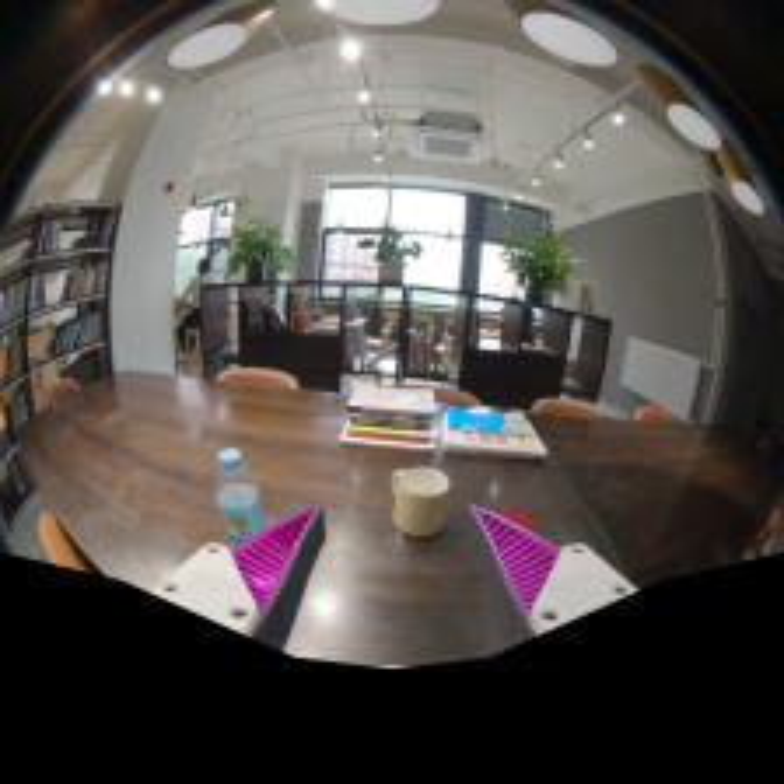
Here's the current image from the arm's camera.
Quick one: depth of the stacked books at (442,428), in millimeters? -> It's roughly 830 mm from the lens.
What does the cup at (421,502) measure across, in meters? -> The cup at (421,502): about 0.083 m.
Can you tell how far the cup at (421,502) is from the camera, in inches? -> Depth: 17.4 in.
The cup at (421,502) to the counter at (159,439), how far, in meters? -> It's about 0.710 m.
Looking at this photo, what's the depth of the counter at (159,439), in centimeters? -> Approximately 64.2 cm.
